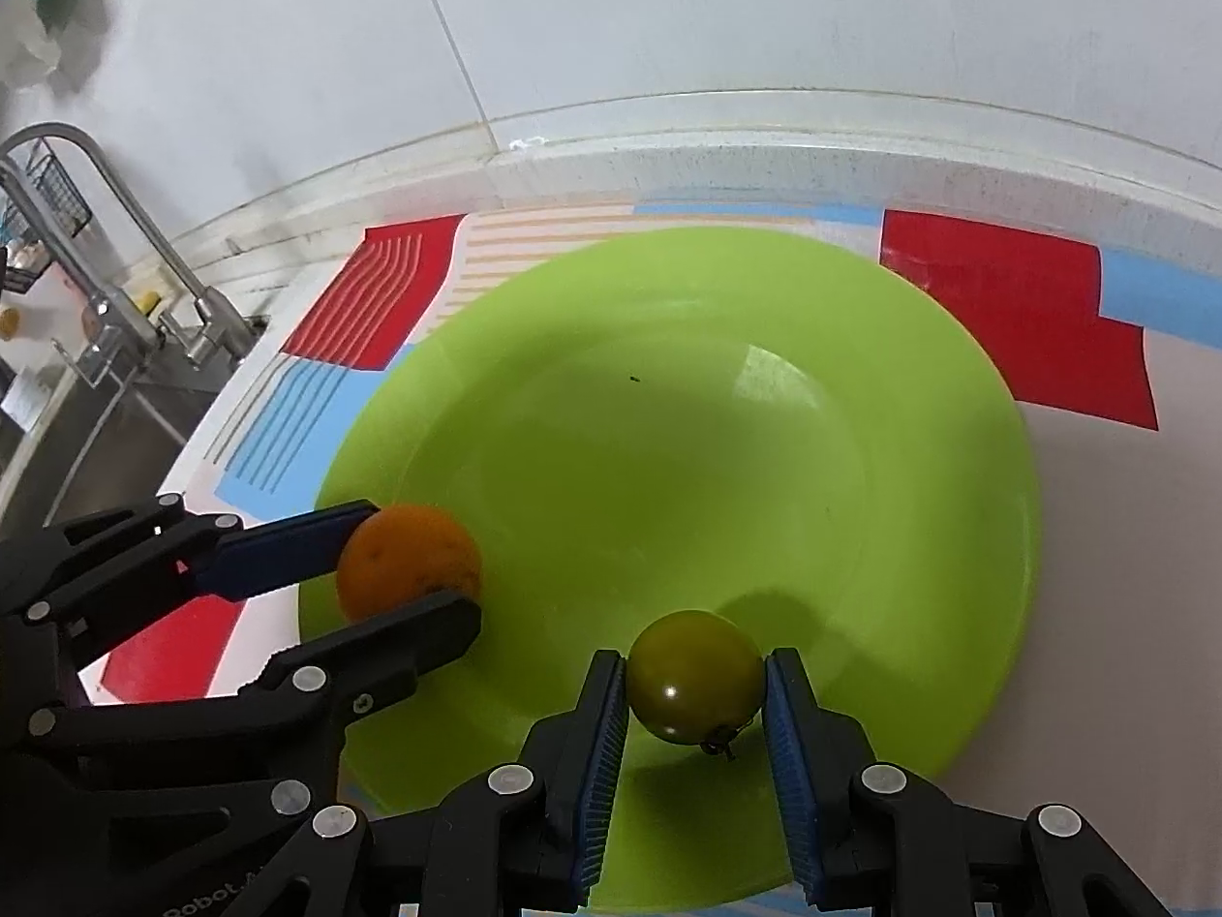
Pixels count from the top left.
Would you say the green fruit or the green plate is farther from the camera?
the green plate
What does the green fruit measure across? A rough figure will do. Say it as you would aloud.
three centimetres
